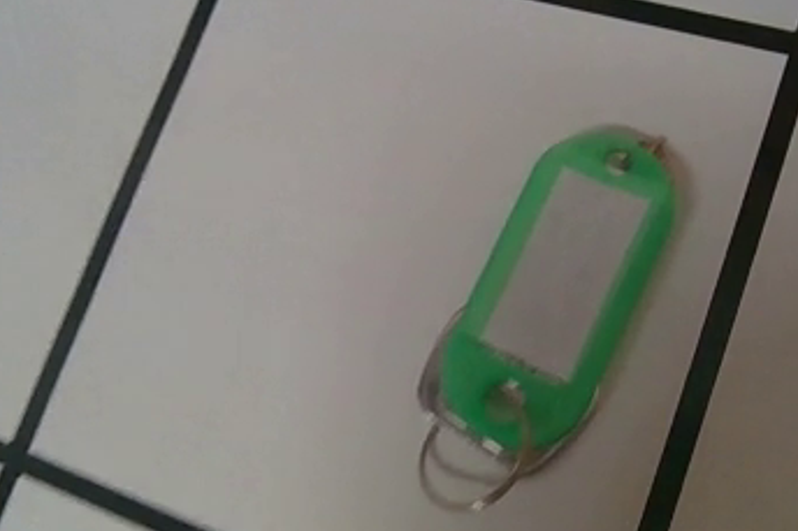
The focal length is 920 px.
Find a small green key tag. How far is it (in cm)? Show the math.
Pixel: (518, 367)
Edge pixels: (473, 287), (615, 352)
Span in the image = sqrt((615 - 473)^2 + (352 - 287)^2) = 156 px
Physical span ≈ 2.3 cm
Depth = focal length * physical span / span in the image = 920 * 2.3 / 156 = 13.6 cm
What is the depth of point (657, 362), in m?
0.13
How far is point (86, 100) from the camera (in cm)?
16.3
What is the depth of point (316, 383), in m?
0.14
